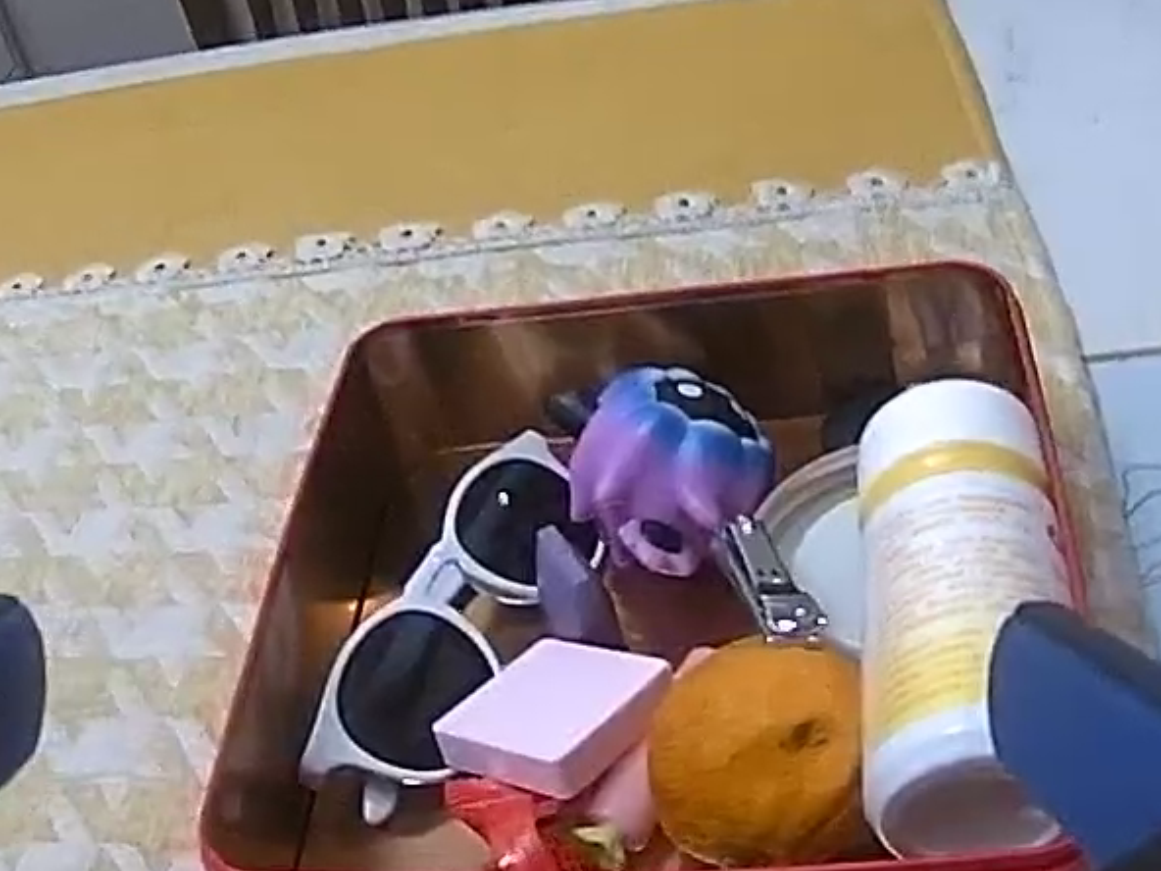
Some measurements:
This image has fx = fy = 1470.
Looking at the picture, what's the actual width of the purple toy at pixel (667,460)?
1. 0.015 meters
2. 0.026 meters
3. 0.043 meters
3
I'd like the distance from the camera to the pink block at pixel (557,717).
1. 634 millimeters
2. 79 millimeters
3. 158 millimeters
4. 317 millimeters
4
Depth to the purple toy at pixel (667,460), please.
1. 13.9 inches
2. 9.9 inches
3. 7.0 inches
1
